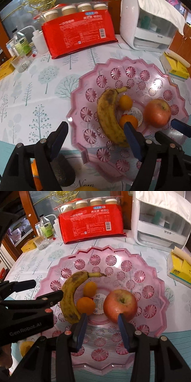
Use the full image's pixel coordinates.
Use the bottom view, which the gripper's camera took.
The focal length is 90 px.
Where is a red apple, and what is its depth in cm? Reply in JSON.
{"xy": [120, 305], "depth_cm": 14.4}
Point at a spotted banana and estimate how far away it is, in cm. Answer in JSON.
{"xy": [68, 297], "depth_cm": 17.9}
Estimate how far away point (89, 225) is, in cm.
29.7
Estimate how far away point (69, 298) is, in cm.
17.9
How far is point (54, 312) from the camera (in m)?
0.18
